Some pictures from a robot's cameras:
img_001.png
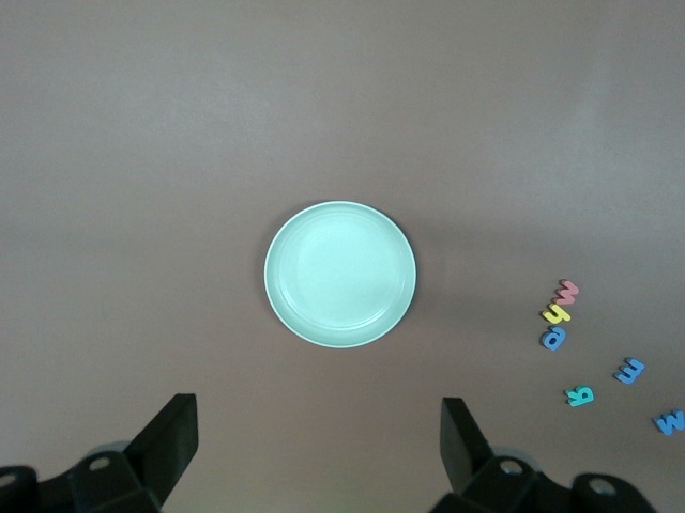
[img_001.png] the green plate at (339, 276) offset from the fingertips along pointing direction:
40.7 centimetres.
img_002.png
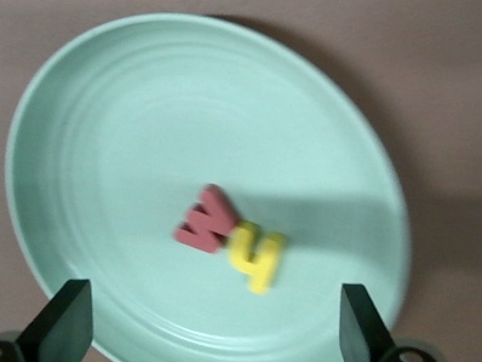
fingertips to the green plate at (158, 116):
3.3 centimetres to the left / 6.4 centimetres up / 7.4 centimetres forward.
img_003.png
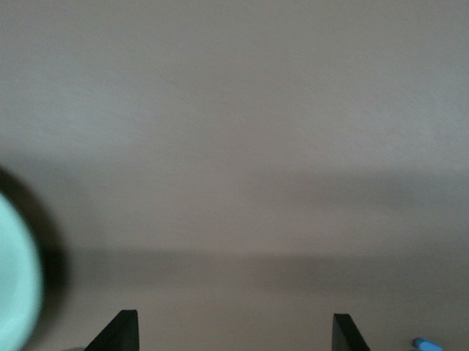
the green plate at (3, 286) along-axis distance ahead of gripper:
11.4 centimetres.
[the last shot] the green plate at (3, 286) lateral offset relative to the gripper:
20.6 centimetres to the left.
